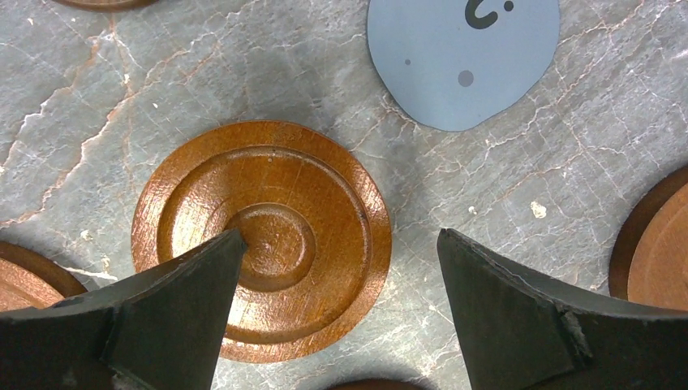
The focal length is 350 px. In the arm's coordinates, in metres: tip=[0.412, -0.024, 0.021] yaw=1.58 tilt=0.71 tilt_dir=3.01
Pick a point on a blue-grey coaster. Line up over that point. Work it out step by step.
Blue-grey coaster: pixel (462, 52)
Going straight down, the gripper lands at: (337, 233)
Offset right in the image ≈ 0.054 m
Offset up in the image ≈ 0.077 m
Image right, in the arm's axes = (cos(yaw), sin(yaw)) = (cos(1.58), sin(1.58)) = (-0.009, 1.000)
Image up, in the arm's axes = (-sin(yaw), cos(yaw)) = (-1.000, -0.009)
Move = offset right * image right + offset up * image up = 0.054 * (-0.009, 1.000) + 0.077 * (-1.000, -0.009) = (-0.077, 0.053) m
New position = tip + move = (0.412, -0.024) + (-0.077, 0.053) = (0.335, 0.029) m
Length of the move = sqrt((-0.077)^2 + 0.053^2) = 0.093 m
Lined up before moving (within 0.02 m)? 0.093 >= 0.02, so no
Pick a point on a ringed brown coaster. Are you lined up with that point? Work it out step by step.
Ringed brown coaster: pixel (261, 178)
Going straight down, the gripper lands at: (337, 233)
Offset right in the image ≈ -0.032 m
Offset up in the image ≈ 0.025 m
Image right, in the arm's axes = (cos(yaw), sin(yaw)) = (cos(1.58), sin(1.58)) = (-0.009, 1.000)
Image up, in the arm's axes = (-sin(yaw), cos(yaw)) = (-1.000, -0.009)
Move = offset right * image right + offset up * image up = -0.032 * (-0.009, 1.000) + 0.025 * (-1.000, -0.009) = (-0.025, -0.032) m
New position = tip + move = (0.412, -0.024) + (-0.025, -0.032) = (0.387, -0.056) m
Length of the move = sqrt((-0.025)^2 + (-0.032)^2) = 0.041 m
Lined up (within 0.02 m)? 0.041 >= 0.02, so no
